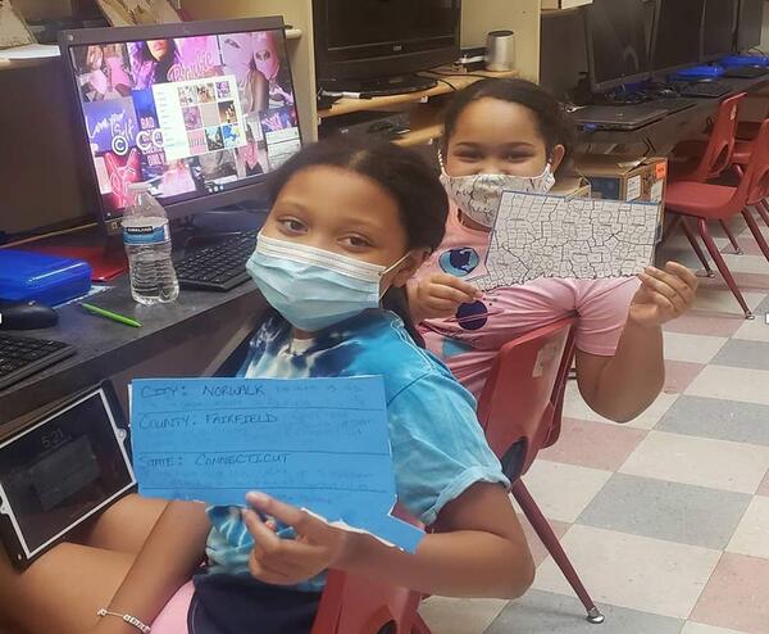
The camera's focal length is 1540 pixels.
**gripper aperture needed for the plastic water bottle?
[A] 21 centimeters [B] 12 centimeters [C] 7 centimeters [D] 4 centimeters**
C

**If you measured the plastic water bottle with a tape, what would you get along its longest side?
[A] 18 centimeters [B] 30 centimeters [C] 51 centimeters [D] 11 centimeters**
A

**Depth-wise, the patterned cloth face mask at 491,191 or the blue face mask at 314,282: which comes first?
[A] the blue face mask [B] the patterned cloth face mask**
A

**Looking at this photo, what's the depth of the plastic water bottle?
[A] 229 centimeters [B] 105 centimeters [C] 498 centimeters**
A

